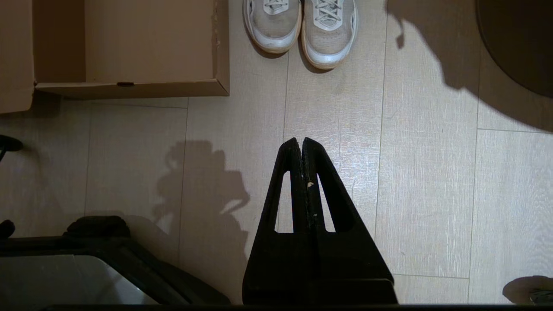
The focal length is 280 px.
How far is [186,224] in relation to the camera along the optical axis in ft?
1.927

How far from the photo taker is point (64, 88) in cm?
48.1

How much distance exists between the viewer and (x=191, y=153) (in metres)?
0.587

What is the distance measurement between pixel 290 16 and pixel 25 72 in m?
0.473

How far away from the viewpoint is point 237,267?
588 millimetres

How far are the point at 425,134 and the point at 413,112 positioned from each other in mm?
51

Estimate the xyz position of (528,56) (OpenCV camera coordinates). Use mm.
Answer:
(523, -210, 573)

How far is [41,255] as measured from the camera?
1.233 ft

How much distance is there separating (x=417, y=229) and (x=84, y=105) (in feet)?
2.481

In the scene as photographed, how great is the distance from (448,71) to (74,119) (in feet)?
2.634

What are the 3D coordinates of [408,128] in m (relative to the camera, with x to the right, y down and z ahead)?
(0.276, -0.060, 0.585)

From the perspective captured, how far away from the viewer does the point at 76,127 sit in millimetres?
588

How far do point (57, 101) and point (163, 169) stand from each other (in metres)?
0.274

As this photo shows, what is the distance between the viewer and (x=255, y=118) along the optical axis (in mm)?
587

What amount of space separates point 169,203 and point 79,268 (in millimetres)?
218

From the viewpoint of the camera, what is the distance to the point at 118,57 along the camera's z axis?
23.06 inches

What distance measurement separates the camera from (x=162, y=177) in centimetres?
58.7

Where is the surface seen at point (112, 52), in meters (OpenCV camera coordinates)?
(-0.352, -0.222, 0.586)
